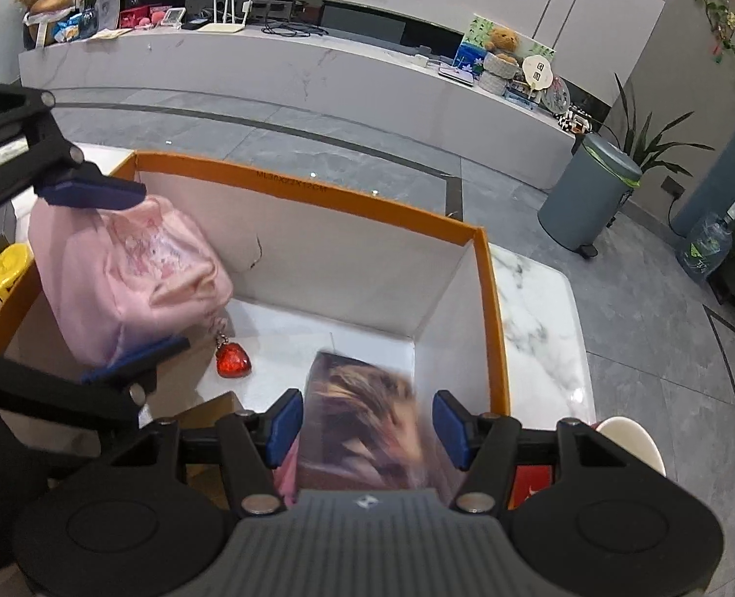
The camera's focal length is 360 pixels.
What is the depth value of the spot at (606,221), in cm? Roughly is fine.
108 centimeters
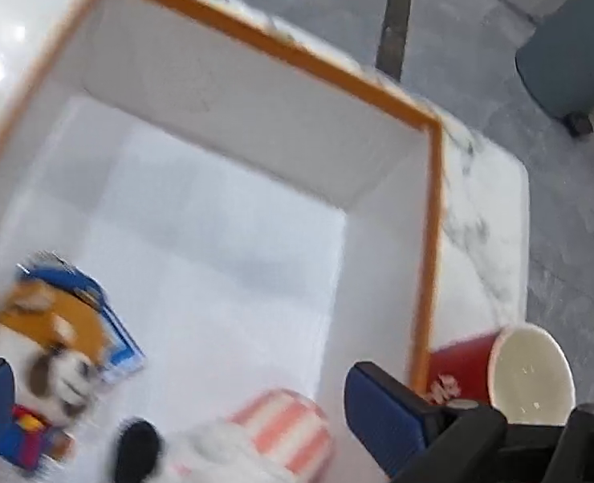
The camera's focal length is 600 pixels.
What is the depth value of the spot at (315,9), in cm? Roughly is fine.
116 centimeters
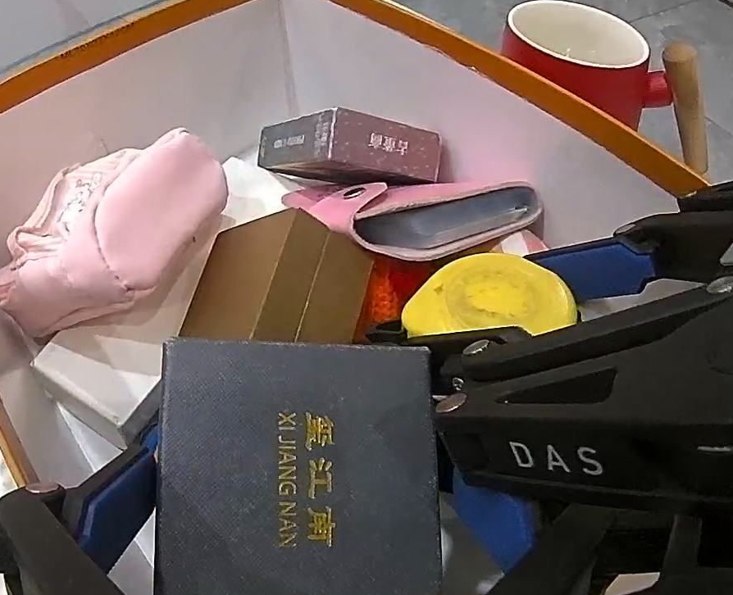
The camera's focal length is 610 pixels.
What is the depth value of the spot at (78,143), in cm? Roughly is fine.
27 centimeters
